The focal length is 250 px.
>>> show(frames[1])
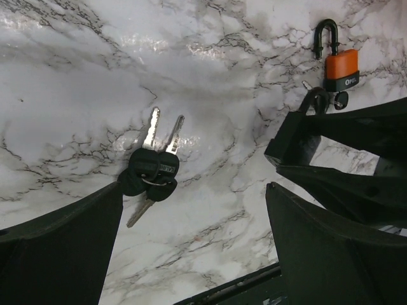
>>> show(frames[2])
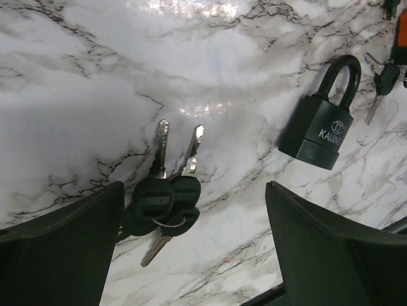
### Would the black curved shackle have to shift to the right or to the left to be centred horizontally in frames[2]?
left

